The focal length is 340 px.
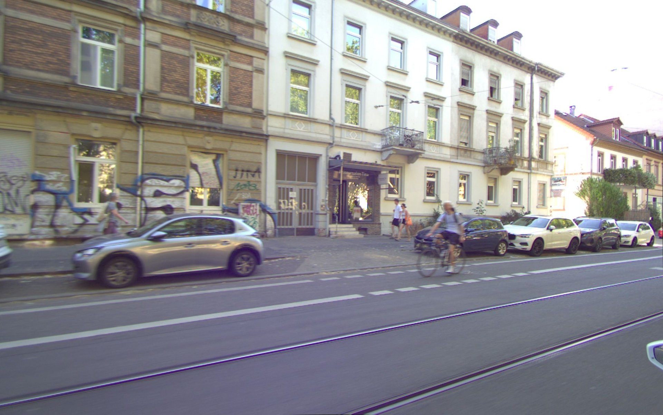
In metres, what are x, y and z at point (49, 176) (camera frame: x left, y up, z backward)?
(9.32, 1.07, -11.12)

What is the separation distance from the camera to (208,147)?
1362cm

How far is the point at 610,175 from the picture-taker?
31252mm

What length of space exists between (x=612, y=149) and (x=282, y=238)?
3577 cm

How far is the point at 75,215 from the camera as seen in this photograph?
11.6 metres

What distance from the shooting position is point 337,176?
17.0 m

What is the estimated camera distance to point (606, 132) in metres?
33.5

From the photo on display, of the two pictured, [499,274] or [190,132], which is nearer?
[499,274]

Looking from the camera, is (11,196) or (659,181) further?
(659,181)

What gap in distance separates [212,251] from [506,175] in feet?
74.6

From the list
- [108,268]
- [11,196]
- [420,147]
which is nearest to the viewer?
[108,268]

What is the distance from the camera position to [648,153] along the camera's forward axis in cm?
3800

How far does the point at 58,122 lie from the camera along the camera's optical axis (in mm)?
11227

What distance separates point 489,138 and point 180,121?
2032cm

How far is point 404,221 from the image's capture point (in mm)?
15973

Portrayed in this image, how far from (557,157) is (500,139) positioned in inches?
528

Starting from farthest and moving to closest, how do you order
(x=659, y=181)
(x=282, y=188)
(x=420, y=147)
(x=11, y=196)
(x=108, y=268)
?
(x=659, y=181)
(x=420, y=147)
(x=282, y=188)
(x=11, y=196)
(x=108, y=268)

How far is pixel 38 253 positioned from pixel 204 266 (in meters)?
5.46

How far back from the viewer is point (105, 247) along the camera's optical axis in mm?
6718

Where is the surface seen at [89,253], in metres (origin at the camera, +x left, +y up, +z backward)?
(4.70, -0.80, -6.53)

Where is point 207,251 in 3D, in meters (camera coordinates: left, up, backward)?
(2.86, -0.90, -7.70)

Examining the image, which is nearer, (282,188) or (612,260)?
(612,260)

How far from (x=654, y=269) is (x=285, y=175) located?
13.2 metres
